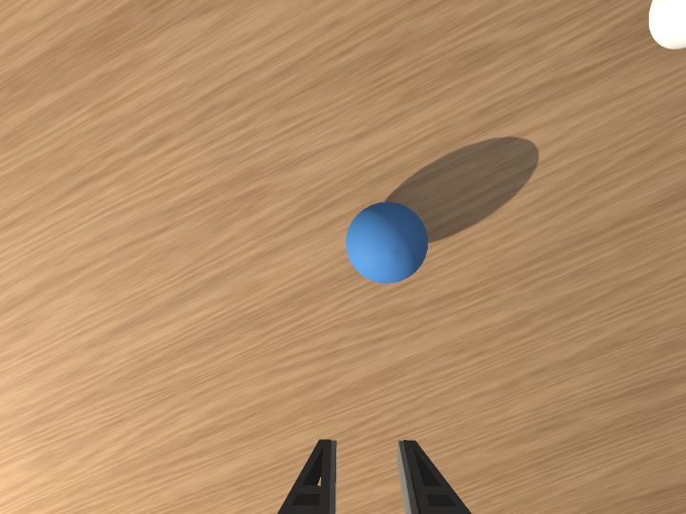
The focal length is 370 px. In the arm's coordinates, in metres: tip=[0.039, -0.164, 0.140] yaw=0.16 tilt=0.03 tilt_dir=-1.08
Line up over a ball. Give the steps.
Ball: at (387, 243)
Spot straight below the gripper: (353, 307)
Gap right in the picture ≈ 0.013 m
Gap up in the picture ≈ 0.055 m
Picture right, in the arm's axes = (cos(yaw), sin(yaw)) = (cos(0.16), sin(0.16)) = (0.987, 0.159)
Picture up, in the arm's axes = (-sin(yaw), cos(yaw)) = (-0.159, 0.987)
Move = gap right × picture right + gap up × picture up = 0.013 × (0.987, 0.159) + 0.055 × (-0.159, 0.987) = (0.004, 0.056) m
New position = tip + move = (0.039, -0.164) + (0.004, 0.056) = (0.043, -0.108) m
Distance to move = √(0.004² + 0.056²) = 0.056 m
Lined up to begin with (within 0.02 m)? 0.056 ≥ 0.02, so no
